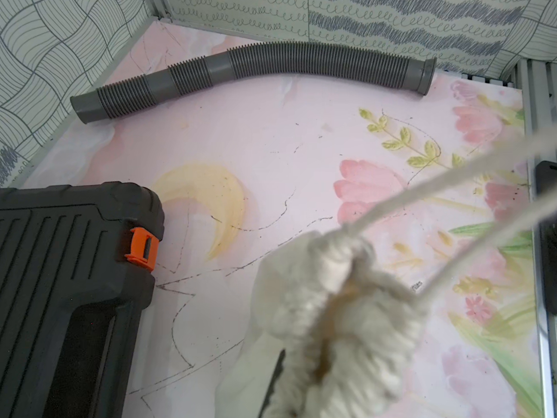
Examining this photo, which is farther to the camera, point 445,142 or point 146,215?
point 445,142

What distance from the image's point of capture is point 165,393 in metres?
0.324

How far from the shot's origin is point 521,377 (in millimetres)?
289

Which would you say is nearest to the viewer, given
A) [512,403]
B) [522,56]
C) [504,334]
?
[512,403]

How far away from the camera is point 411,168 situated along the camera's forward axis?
406 mm

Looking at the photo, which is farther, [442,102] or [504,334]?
[442,102]

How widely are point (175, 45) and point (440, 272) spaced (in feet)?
1.917

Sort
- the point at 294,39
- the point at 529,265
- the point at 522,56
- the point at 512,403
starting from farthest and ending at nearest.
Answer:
the point at 294,39 → the point at 522,56 → the point at 529,265 → the point at 512,403

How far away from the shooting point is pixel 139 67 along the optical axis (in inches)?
21.68

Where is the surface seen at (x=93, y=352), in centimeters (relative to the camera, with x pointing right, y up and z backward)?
(-18.5, -13.5, -31.4)

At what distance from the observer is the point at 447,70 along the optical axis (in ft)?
1.780

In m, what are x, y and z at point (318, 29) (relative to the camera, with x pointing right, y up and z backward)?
(0.084, 0.340, -0.571)

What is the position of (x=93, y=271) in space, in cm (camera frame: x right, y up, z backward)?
(-18.2, -5.7, -30.7)

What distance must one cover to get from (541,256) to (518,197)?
79mm

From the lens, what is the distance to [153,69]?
54.3cm

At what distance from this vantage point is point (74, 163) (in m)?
0.467

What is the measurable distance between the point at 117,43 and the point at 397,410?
0.725 meters

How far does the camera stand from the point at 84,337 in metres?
0.309

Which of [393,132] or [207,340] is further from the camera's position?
[393,132]

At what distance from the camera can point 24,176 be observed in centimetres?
48.3

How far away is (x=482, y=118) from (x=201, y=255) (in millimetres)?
466

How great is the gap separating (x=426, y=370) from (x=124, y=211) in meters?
0.365

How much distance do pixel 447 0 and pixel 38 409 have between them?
69.7 centimetres
